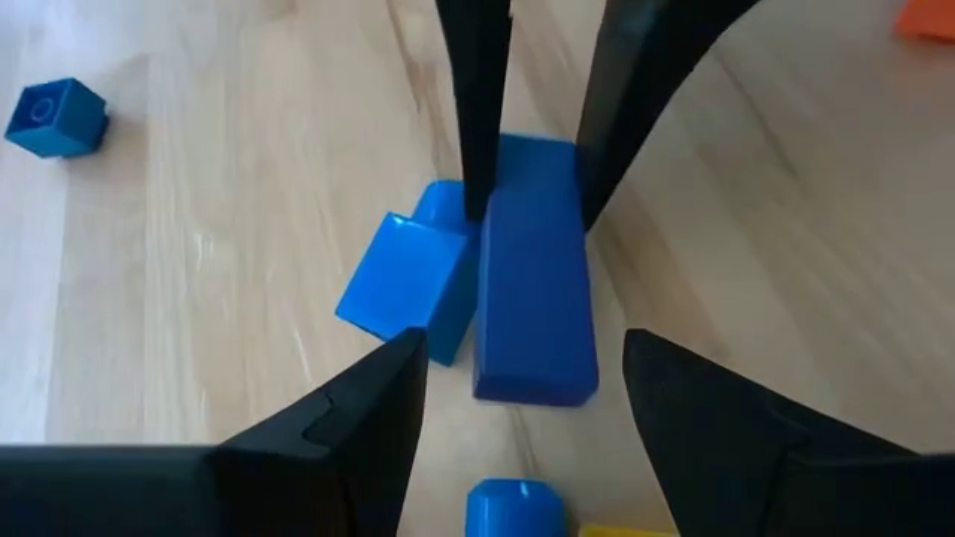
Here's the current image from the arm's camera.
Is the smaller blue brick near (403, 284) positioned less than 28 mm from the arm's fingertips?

no

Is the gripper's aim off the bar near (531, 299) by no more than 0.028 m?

yes

